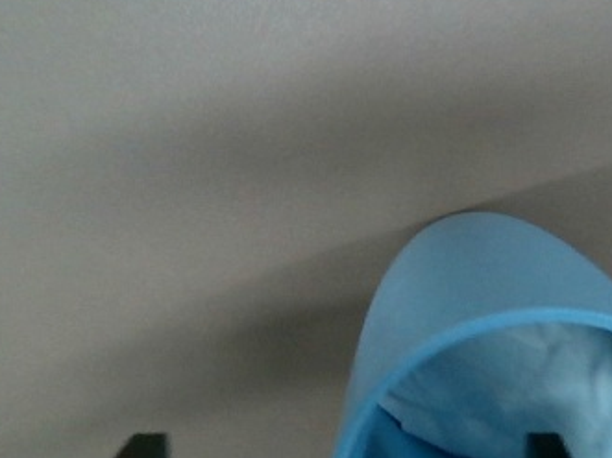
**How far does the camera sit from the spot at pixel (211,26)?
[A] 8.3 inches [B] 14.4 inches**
[A] 8.3 inches

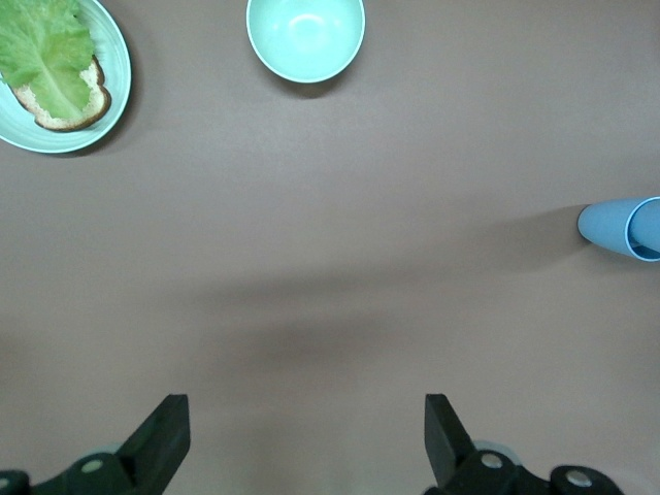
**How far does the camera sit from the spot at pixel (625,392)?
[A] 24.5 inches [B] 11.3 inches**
[A] 24.5 inches

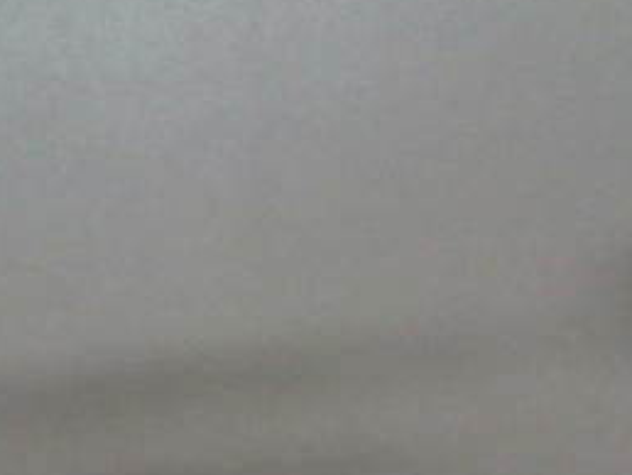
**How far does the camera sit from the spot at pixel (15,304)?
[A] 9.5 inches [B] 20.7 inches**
[B] 20.7 inches

